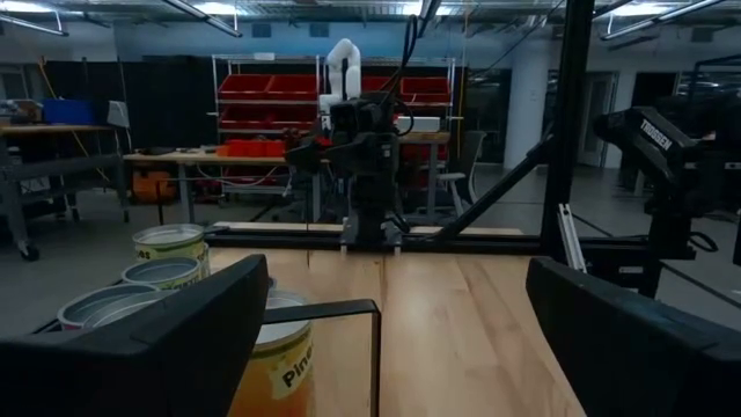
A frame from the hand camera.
1. How big is the sideways gap from the hand to the can at pixel column 276, row 386, and which way?
1) 6.8 centimetres to the left
2) 6.8 centimetres to the right
1
2. How far must the jaws travel forward to reach the level of the can at pixel column 276, row 386?
1) 7.8 centimetres
2) 14.2 centimetres
3) 26.1 centimetres
4) 47.8 centimetres
1
3. Q: Based on the wrist camera image, which vertical direction must the end effector shift to point directly at the can at pixel column 276, row 386?
1) down
2) up
1
